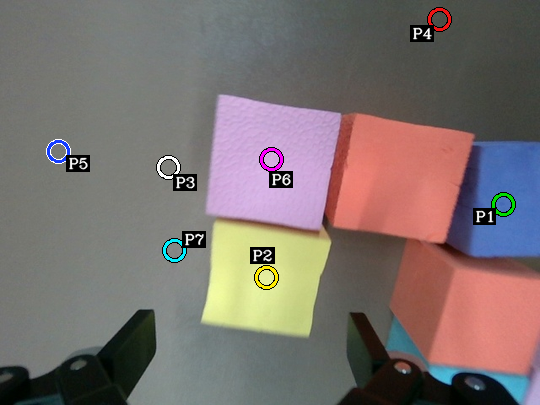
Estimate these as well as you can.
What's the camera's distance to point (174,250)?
around 9.4 in
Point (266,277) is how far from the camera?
around 7.0 in
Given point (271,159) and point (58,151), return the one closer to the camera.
point (271,159)
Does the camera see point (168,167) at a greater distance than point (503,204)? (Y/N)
Y
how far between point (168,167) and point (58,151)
around 3.0 in
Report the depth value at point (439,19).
around 8.0 in
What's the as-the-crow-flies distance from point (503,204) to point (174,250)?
around 8.1 in
